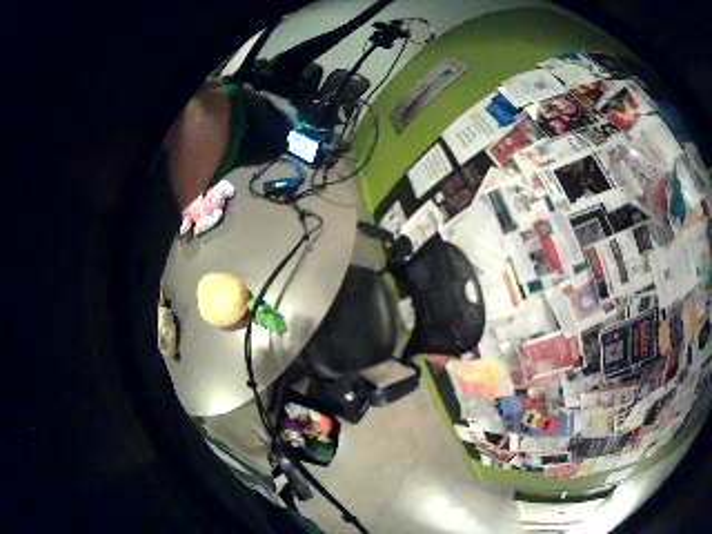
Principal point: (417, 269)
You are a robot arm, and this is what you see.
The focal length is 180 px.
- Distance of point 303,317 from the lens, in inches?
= 11.7
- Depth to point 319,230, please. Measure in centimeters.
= 37.0
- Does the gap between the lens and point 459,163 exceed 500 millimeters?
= Yes
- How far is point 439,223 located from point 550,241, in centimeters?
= 53.0
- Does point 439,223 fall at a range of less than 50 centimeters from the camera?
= No
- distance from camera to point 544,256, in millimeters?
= 526
